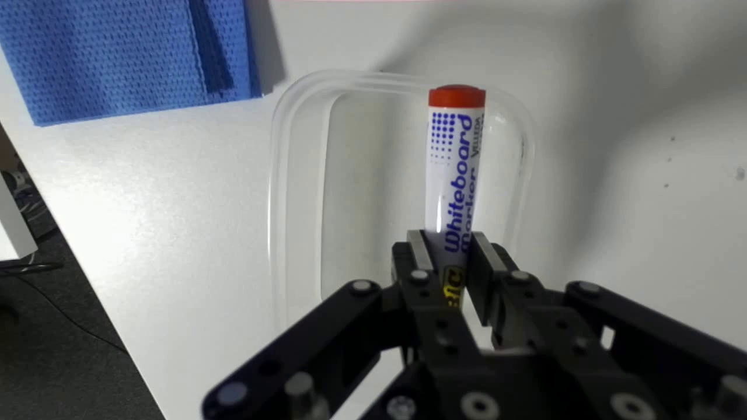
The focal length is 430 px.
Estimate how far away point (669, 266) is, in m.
0.251
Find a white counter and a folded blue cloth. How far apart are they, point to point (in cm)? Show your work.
White counter: pixel (193, 233), depth ≈ 26.7 cm
Folded blue cloth: pixel (128, 58), depth ≈ 22.1 cm
Difference across the image ≈ 9.4 cm
Depth difference = 26.7 - 22.1 = 4.6 cm
Distance = √(difference across the image² + depth difference²) = √(9.4² + 4.6²) = 10.5 cm
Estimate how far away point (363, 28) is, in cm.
21.4
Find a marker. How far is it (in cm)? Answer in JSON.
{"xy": [452, 157], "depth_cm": 14.6}
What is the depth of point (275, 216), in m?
0.259
